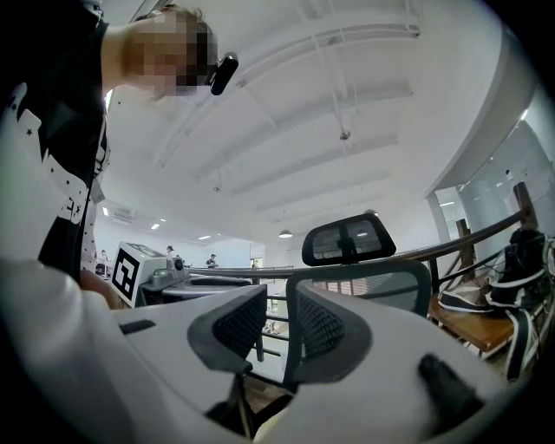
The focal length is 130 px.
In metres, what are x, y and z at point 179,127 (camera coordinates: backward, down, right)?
(-1.782, -1.795, -1.936)

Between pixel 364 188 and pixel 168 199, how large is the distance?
20.929 feet

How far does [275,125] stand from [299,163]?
1454mm

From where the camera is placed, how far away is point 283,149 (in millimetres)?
3036

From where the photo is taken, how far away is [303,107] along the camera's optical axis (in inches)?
78.67

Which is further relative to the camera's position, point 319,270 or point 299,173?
point 299,173

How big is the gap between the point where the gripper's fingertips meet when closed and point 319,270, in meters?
0.460

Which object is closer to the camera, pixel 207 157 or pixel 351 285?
pixel 351 285

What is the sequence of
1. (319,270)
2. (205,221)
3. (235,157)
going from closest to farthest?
(319,270) < (235,157) < (205,221)

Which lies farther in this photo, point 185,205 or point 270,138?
point 185,205

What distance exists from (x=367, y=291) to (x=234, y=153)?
3.476 metres

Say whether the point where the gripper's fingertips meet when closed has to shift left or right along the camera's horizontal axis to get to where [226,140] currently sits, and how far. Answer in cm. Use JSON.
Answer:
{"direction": "left", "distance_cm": 120.6}

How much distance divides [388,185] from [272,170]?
13.887ft

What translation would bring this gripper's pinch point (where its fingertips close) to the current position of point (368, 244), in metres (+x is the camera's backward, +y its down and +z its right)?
(-0.302, 0.028, 0.321)

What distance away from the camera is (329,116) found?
6.576 ft

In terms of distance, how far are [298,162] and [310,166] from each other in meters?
0.338

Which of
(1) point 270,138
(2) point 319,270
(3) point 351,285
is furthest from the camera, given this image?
(1) point 270,138

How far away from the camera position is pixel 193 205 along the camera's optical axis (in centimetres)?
357.1

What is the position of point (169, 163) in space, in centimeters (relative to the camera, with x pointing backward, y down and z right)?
(-259.6, -150.8, -287.1)

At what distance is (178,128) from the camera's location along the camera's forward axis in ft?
5.876

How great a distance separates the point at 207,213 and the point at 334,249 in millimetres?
4382

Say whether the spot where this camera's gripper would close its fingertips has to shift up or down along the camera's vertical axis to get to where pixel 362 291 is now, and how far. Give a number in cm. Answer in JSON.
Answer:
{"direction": "down", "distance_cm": 18.8}

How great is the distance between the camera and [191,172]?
10.841 feet

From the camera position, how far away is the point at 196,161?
2949mm

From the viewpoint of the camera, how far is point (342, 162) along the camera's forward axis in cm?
338.5

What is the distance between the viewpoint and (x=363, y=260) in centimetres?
42.3

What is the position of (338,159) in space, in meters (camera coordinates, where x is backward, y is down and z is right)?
(-3.203, -1.722, 1.612)
